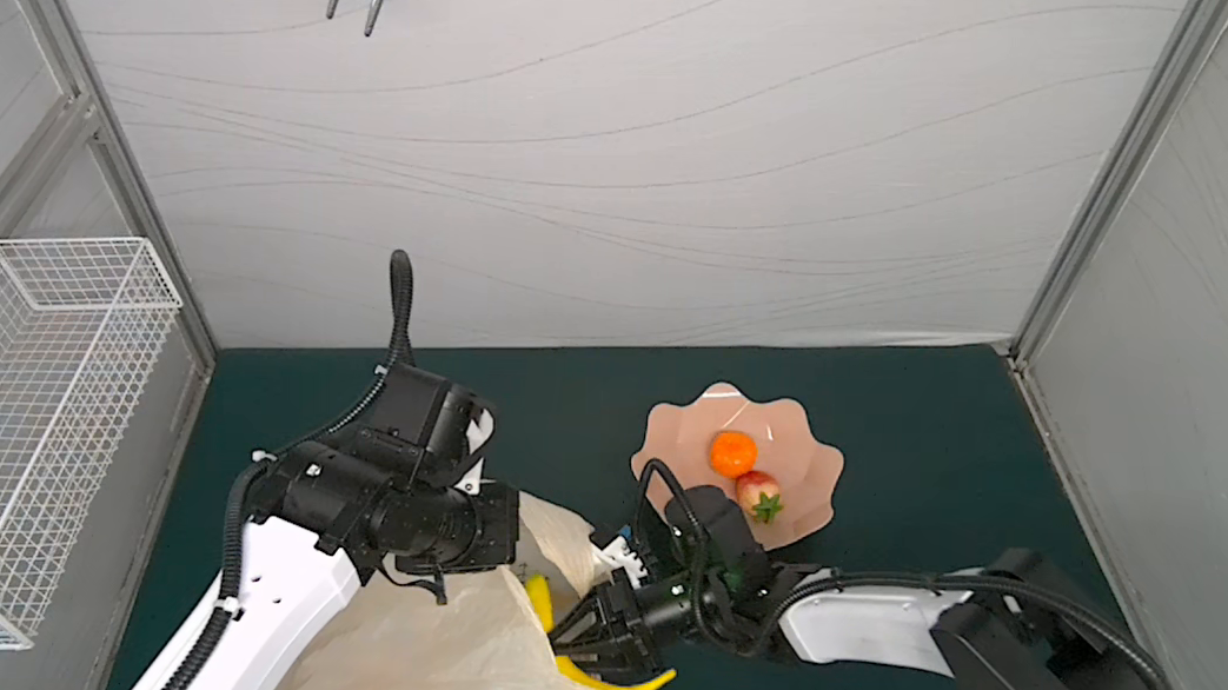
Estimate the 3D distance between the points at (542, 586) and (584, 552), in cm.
5.7
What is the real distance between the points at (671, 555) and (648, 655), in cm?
10.6
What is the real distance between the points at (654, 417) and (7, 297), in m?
0.69
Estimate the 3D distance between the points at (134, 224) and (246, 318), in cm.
20.8
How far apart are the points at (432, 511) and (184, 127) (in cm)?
67.6
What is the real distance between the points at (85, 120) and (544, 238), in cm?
53.6
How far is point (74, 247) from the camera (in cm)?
77.7
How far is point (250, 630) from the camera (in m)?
0.46
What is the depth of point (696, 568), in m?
0.75
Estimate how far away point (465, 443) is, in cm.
60.5
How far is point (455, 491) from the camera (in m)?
0.67
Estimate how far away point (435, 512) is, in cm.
56.6
